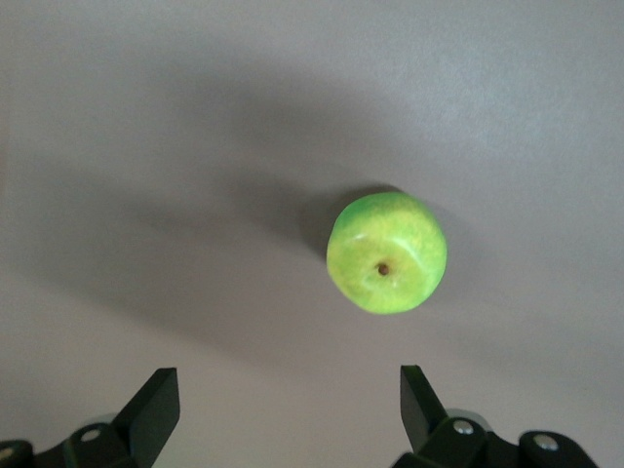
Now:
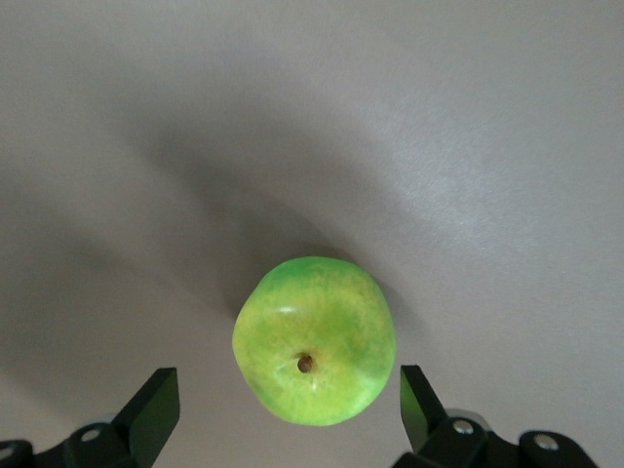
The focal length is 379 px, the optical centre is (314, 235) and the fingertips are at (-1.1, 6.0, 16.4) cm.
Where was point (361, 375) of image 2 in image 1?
[424, 266]
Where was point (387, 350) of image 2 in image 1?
[439, 244]
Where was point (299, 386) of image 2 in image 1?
[384, 286]
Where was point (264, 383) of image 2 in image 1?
[358, 291]
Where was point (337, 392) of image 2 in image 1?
[411, 282]
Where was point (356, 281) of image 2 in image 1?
[404, 203]
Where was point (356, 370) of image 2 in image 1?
[419, 263]
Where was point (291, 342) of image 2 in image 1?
[370, 256]
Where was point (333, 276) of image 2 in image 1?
[387, 204]
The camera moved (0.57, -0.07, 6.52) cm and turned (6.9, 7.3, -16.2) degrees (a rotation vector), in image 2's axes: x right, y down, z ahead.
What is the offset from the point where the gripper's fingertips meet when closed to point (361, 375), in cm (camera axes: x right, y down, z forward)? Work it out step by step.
In image 1: (424, 266)
Lens distortion: small
Without the rotation = (424, 266) rotated by (-6.9, -7.3, 16.2) degrees = (356, 333)
Disparity in y = 333 - 375 = -42 px
Pixels from centre = 333 - 235 = 98 px
Depth = (focal length * move down - pixels from centre * move ahead) / disparity = (379 * (-0.07) - 98 * 6.52) / (-42) = (-26.53 - 638.96) / (-42) = -665.49 / (-42) = 15.8 cm
Right of the camera = (x - centre x) * depth / focal length = (361 - 314) * 15.8 / 379 = 2.0 cm
Down from the camera = (y - centre y) * depth / focal length = (375 - 235) * 15.8 / 379 = 5.8 cm
From the fingertips = (right, down, depth) - fingertips = (2.0, 5.8, 15.8) - (-1.1, 6.0, 16.4) = (3.1, -0.2, -0.6) cm
Between the fingers? maybe
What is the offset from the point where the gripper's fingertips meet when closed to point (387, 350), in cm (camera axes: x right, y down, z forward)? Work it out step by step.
In image 1: (439, 244)
Lens distortion: small
Without the rotation = (439, 244) rotated by (-6.9, -7.3, 16.2) degrees = (376, 316)
Disparity in y = 316 - 350 = -34 px
Pixels from centre = 316 - 235 = 81 px
Depth = (focal length * move down - pixels from centre * move ahead) / disparity = (379 * (-0.07) - 81 * 6.52) / (-34) = (-26.53 - 528.12) / (-34) = -554.65 / (-34) = 16.3 cm
Right of the camera = (x - centre x) * depth / focal length = (387 - 314) * 16.3 / 379 = 3.1 cm
Down from the camera = (y - centre y) * depth / focal length = (350 - 235) * 16.3 / 379 = 4.9 cm
From the fingertips = (right, down, depth) - fingertips = (3.1, 4.9, 16.3) - (-1.1, 6.0, 16.4) = (4.2, -1.1, -0.1) cm
Between the fingers? maybe
